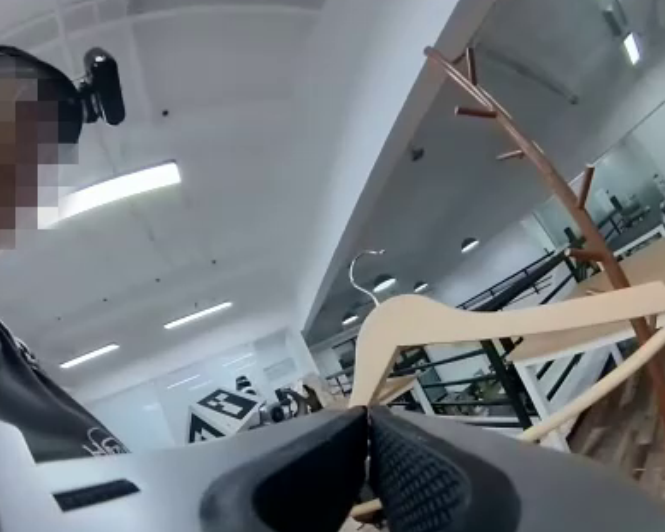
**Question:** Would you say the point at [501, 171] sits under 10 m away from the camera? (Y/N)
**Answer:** Y

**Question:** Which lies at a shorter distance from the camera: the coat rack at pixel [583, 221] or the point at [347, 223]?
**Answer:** coat rack at pixel [583, 221]

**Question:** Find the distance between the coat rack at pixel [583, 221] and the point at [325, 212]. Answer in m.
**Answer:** 2.43

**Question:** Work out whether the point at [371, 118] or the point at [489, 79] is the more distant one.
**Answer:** point at [489, 79]

